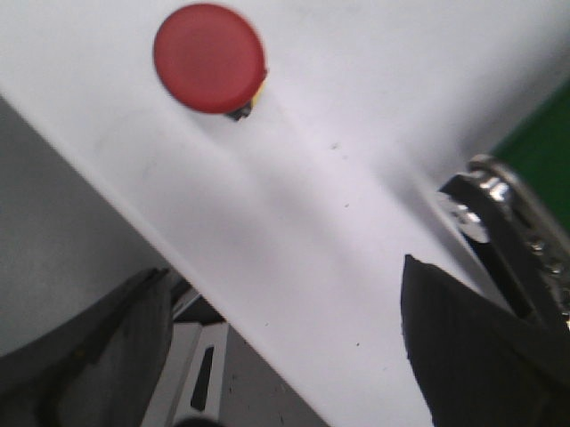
real distance the point at 147,60 to the point at 334,382 = 20.1 centimetres.
real distance the point at 538,154 to the point at 90,180 = 20.4 centimetres.
depth of the point at 321,270 = 24.1 centimetres.
estimated 3D distance, the point at 454,393 to the point at 249,238 = 15.3 centimetres.
distance camera to the point at 90,180 = 22.1 centimetres.
